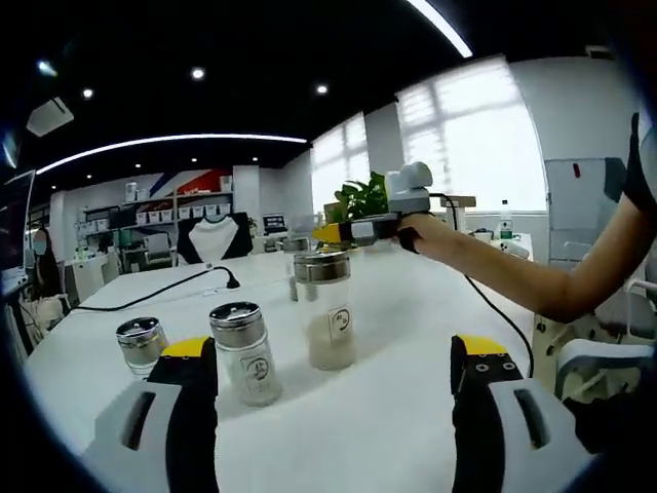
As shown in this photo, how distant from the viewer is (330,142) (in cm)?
380.4

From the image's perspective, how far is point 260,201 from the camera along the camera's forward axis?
5.255 metres

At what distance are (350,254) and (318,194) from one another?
11.557 feet

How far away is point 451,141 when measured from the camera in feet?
6.616

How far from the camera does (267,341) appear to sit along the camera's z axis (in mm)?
162

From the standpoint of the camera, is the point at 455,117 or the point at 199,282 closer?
the point at 199,282

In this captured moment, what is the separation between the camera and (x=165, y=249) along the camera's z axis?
330.6 centimetres

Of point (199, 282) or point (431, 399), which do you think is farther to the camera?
point (199, 282)

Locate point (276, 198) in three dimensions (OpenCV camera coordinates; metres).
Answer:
(-1.562, -1.219, 5.498)

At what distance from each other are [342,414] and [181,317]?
1.145 feet

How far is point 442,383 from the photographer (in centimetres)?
15.4

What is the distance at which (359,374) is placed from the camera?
0.626 feet

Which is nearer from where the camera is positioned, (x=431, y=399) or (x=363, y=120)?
(x=431, y=399)

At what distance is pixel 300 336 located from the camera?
0.914 ft

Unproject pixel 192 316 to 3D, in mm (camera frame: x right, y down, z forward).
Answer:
(-273, 137, 330)

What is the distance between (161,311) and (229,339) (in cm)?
36.0

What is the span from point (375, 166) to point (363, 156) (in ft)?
1.132

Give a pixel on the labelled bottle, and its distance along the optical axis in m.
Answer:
[246,351], 0.140 m

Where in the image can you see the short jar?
[141,343]

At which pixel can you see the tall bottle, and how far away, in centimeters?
(327, 308), 19.4 centimeters
